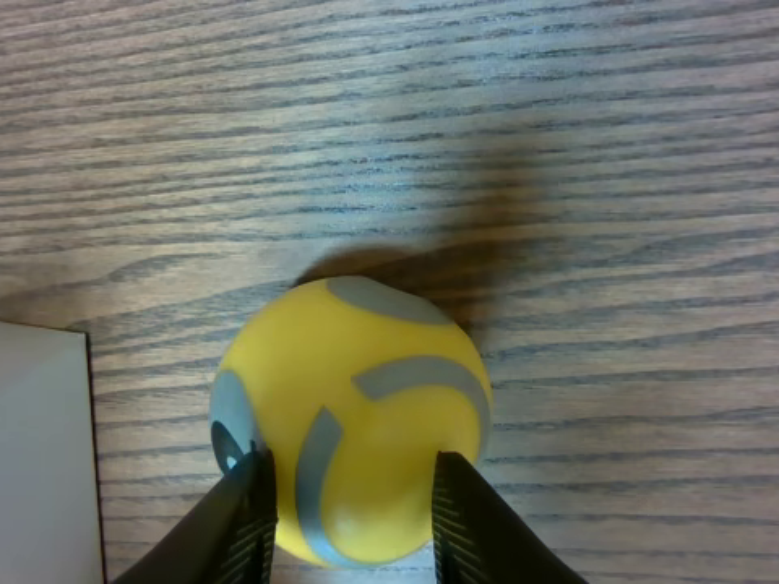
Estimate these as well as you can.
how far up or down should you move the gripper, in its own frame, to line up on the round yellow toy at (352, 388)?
Go 16 millimetres up.

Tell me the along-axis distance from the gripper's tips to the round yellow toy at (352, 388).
6 millimetres more.

